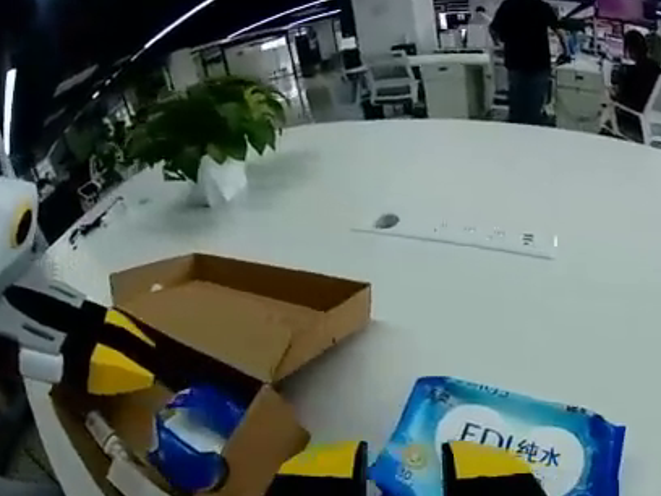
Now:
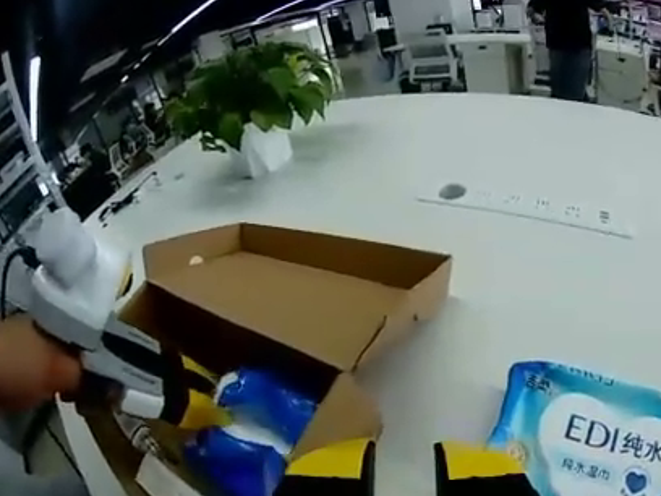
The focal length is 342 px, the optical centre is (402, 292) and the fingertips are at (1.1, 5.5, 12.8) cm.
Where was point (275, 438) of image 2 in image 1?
[215, 444]
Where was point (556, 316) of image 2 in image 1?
[467, 336]
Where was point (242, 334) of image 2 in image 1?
[187, 352]
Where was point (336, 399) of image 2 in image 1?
[257, 408]
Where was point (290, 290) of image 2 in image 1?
[234, 316]
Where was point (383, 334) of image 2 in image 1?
[294, 352]
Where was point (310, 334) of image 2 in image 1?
[241, 352]
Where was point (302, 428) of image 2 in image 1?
[229, 435]
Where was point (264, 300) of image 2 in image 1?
[212, 324]
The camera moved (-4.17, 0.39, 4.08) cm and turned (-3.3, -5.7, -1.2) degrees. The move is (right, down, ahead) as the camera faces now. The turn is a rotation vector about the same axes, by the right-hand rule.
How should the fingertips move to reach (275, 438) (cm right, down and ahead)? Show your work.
Match in image 1: (215, 444)
Lens distortion: too large to triangulate
Estimated depth: about 21.3 cm
Right of the camera: about -8.9 cm
Down from the camera: about 10.3 cm
From the fingertips = (right, down, depth) - fingertips = (-8.9, 10.3, 21.3) - (1.1, 5.5, 12.8) = (-10.0, 4.8, 8.5) cm
Would closing now pinch that exact spot? no
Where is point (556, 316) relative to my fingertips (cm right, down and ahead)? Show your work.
Match in image 1: (467, 336)
Lens distortion: too large to triangulate
Estimated depth: about 29.0 cm
Right of the camera: about 14.1 cm
Down from the camera: about 2.3 cm
From the fingertips = (right, down, depth) - fingertips = (14.1, 2.3, 29.0) - (1.1, 5.5, 12.8) = (13.0, -3.2, 16.2) cm
Would closing now pinch that exact spot? no
